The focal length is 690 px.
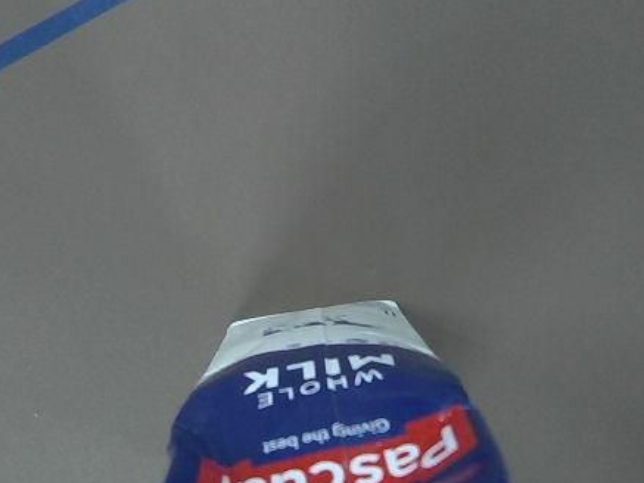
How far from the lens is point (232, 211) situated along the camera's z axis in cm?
29.4

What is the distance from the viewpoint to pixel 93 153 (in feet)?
0.96

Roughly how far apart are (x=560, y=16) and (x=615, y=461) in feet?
0.62

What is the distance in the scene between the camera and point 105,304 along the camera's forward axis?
0.966 ft

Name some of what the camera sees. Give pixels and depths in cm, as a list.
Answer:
- carton (341, 469): 14.3 cm

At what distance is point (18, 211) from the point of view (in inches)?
11.54

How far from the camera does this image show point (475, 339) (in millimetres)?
297

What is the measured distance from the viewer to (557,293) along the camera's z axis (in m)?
0.30

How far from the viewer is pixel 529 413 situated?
0.977 ft

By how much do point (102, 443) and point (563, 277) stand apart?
21.1 cm

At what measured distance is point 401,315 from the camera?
28.3 centimetres

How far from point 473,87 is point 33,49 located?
0.628ft

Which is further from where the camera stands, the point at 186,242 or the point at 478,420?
the point at 186,242

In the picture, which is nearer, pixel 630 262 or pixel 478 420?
pixel 478 420

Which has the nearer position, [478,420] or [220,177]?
[478,420]

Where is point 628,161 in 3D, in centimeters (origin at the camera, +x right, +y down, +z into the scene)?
(12.9, -3.4, 29.7)

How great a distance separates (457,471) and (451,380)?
0.04m

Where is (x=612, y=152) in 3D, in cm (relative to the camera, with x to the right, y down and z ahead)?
(12.2, -3.8, 29.6)
